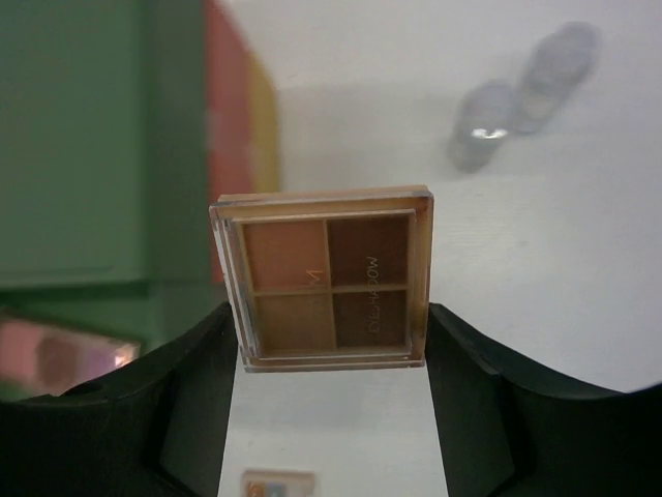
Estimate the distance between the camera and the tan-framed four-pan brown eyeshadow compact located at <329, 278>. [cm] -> 12.3 centimeters
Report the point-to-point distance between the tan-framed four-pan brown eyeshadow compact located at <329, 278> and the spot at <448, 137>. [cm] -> 30.6 centimeters
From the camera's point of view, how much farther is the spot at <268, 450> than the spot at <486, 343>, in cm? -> 28.4 centimeters
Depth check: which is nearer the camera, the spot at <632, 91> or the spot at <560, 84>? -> the spot at <560, 84>
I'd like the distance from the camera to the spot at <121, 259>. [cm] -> 18.8 centimeters
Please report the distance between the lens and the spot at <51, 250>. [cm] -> 19.7 centimeters
